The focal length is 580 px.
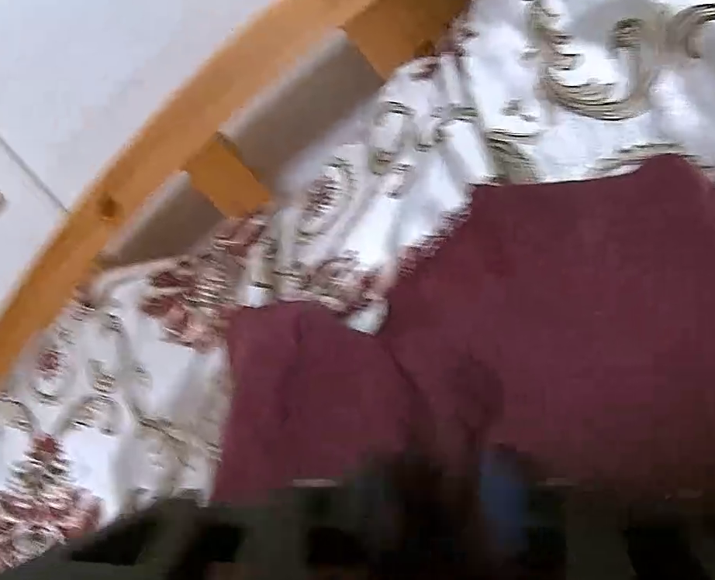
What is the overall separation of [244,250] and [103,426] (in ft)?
0.672

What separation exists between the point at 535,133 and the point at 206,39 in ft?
1.230

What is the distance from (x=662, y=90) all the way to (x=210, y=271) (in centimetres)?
39.7

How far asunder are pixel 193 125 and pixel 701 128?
0.414m

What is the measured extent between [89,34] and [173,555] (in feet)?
1.921

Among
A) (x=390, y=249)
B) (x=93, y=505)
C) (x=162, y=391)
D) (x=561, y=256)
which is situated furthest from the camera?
(x=162, y=391)

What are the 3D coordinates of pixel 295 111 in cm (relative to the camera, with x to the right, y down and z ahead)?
(-5.8, -15.8, 49.3)

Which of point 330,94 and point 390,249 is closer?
point 390,249

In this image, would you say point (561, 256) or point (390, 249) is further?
point (390, 249)

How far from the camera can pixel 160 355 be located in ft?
1.605

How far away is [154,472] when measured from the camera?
0.397 metres

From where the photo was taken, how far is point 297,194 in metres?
0.472

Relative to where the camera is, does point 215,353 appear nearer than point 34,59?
Yes

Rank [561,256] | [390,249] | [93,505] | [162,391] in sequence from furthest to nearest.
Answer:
[162,391]
[93,505]
[390,249]
[561,256]

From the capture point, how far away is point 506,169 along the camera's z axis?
0.267 metres

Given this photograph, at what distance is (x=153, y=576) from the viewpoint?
0.205ft

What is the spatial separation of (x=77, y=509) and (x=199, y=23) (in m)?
0.447

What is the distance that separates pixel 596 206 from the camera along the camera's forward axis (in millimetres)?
198

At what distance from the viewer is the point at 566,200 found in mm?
213

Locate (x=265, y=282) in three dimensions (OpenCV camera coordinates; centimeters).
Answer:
(-6.7, -0.6, 41.7)

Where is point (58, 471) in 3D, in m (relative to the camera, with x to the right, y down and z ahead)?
(-0.269, 0.153, 0.443)

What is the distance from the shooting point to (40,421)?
0.481 m

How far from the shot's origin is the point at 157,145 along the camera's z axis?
49.3 cm
